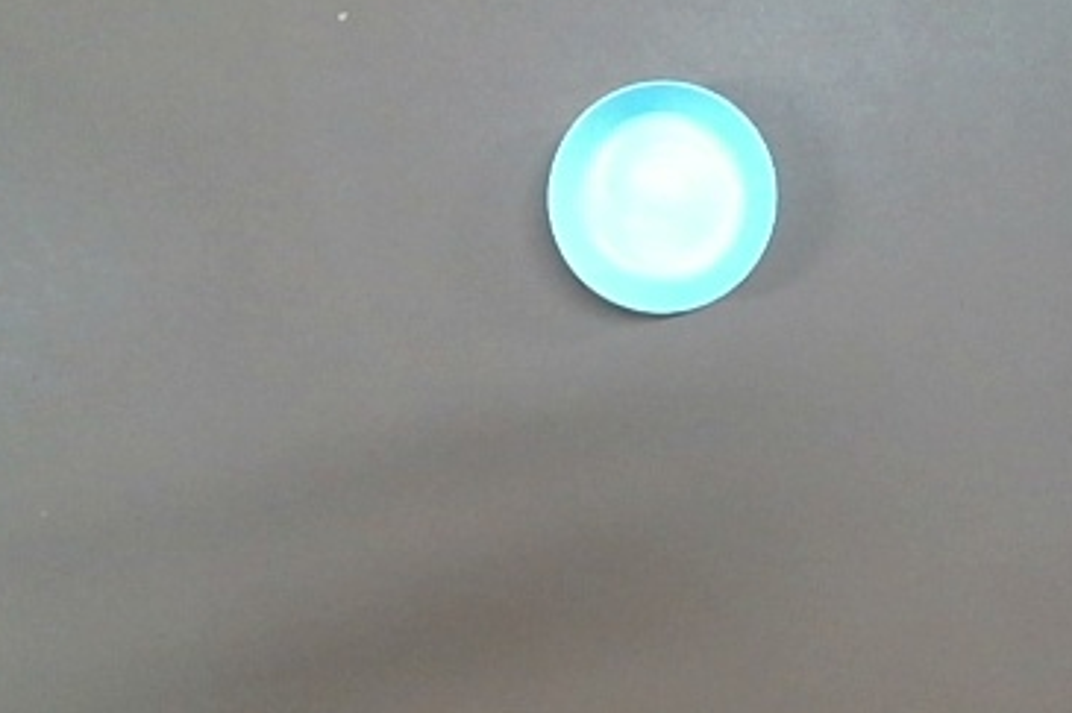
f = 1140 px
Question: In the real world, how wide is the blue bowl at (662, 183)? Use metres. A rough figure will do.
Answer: About 0.12 m, judging by the image.

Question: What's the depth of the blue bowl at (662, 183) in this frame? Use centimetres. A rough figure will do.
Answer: Looks like 63 cm.

